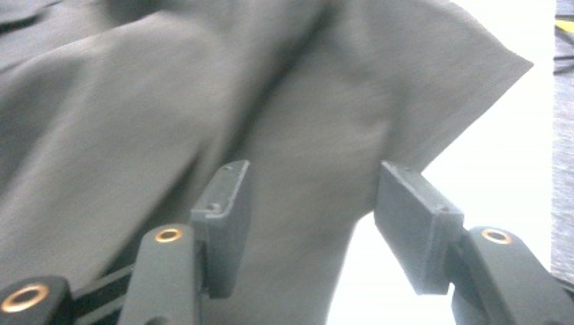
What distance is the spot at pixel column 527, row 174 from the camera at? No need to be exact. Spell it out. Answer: One hundred seventy-eight millimetres.
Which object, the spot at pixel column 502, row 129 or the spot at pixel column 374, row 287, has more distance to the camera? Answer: The spot at pixel column 502, row 129.
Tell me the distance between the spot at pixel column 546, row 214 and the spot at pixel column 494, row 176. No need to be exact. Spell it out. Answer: Thirty-two millimetres.
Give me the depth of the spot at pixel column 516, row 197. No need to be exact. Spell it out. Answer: One hundred seventy-four millimetres.
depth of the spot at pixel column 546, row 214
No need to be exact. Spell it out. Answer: One hundred sixty-eight millimetres.
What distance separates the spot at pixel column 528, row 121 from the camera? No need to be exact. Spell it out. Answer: One hundred ninety-one millimetres.
